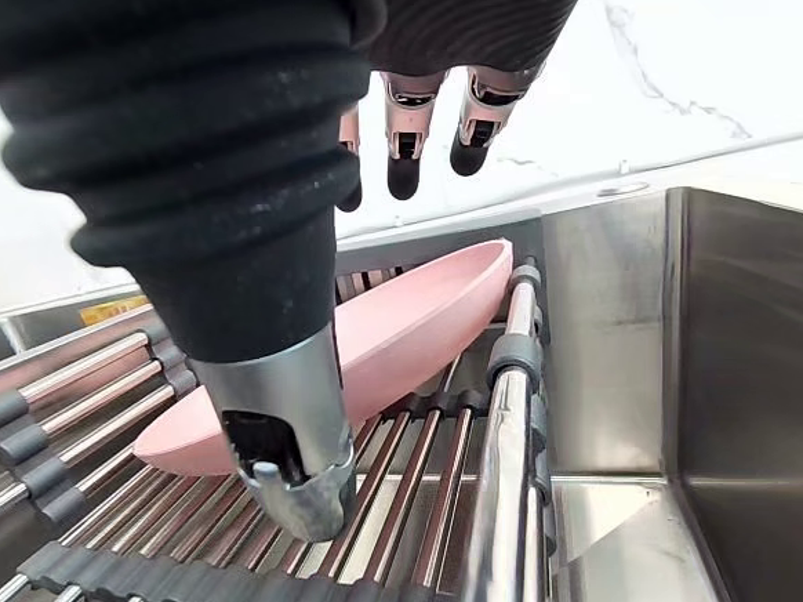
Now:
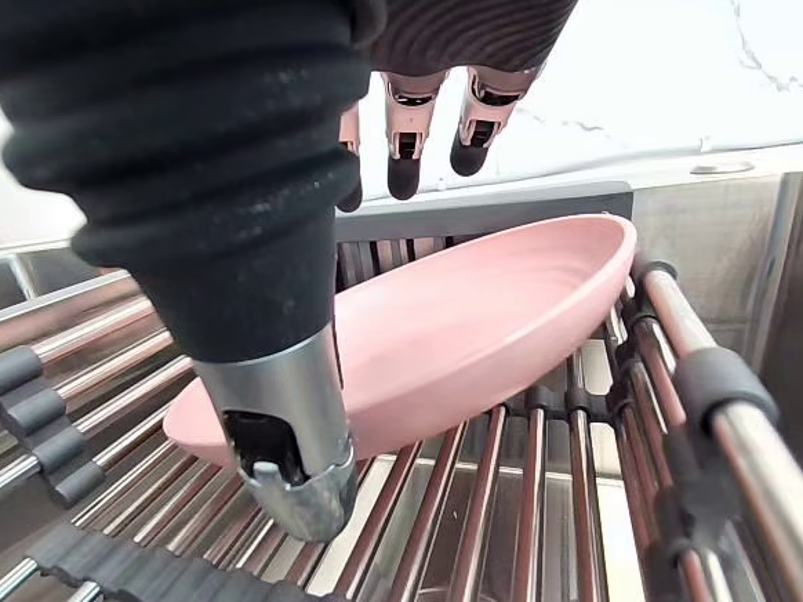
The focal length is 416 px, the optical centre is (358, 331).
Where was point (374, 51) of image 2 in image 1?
on the gripper
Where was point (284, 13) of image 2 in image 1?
on the gripper
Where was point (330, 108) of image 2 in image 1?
on the gripper
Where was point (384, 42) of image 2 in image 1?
on the gripper
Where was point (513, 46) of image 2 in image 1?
on the gripper
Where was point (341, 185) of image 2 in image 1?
on the gripper
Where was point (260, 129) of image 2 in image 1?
on the gripper
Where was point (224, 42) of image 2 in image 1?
on the gripper
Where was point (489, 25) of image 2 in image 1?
on the gripper
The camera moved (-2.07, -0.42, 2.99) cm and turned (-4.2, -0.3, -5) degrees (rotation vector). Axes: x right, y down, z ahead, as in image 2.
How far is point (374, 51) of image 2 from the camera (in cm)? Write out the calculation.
Same point in image 1: it moves with the camera, so can't triangulate
Estimated depth ≈ 7.9 cm
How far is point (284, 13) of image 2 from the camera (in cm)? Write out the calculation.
Same point in image 1: it moves with the camera, so can't triangulate
Estimated depth ≈ 4.0 cm
